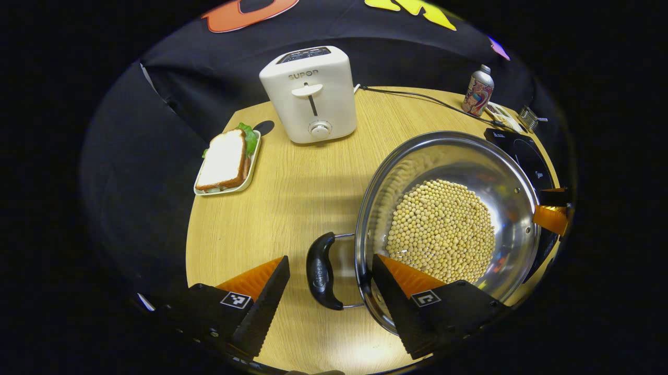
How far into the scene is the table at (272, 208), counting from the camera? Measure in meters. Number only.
0.220

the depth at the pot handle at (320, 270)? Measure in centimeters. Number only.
11.9

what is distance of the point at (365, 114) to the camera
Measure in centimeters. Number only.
29.5

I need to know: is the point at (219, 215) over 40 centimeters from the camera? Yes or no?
No

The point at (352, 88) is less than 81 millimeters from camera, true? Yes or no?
No

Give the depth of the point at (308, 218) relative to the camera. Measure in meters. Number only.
0.207

